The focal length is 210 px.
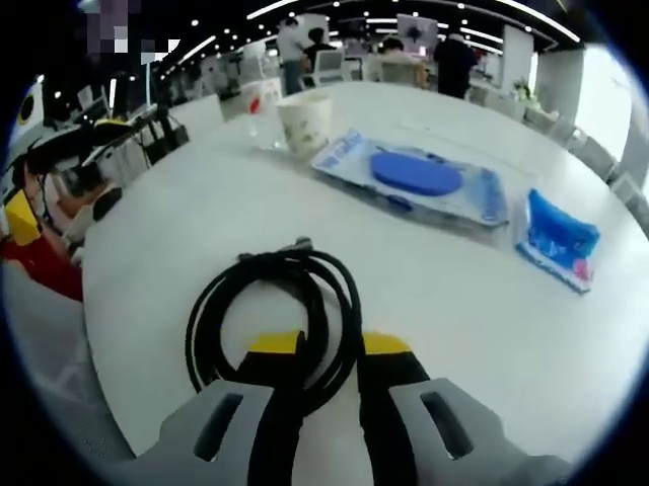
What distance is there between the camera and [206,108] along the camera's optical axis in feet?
4.67

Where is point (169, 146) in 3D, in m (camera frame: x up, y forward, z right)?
(0.350, 0.592, -0.599)

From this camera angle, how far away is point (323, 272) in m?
0.14

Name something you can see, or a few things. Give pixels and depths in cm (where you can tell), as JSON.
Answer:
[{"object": "paper cup", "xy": [305, 125], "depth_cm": 22.8}, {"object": "coiled black cable", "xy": [272, 316]}, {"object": "small blue pouch", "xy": [556, 234]}, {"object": "plastic bottle", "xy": [262, 109], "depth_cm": 25.5}, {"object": "white bench", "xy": [203, 213], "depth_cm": 21.6}]

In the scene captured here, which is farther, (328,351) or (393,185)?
(393,185)

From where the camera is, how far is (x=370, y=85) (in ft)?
2.40

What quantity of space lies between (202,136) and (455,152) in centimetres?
57.4

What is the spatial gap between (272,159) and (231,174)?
0.06 metres

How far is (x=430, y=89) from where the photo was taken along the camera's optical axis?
6.401 ft

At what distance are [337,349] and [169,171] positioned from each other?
430 mm

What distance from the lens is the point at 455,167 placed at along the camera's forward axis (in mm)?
219

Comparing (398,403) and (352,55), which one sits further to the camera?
(352,55)

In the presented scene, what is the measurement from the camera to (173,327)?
0.411ft

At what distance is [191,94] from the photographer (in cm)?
327.4

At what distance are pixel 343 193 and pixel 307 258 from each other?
9.5cm

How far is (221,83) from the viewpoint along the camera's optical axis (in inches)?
143.03

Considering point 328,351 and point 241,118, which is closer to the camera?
point 328,351

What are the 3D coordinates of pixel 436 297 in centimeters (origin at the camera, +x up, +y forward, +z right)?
(-4.0, 13.2, 7.4)
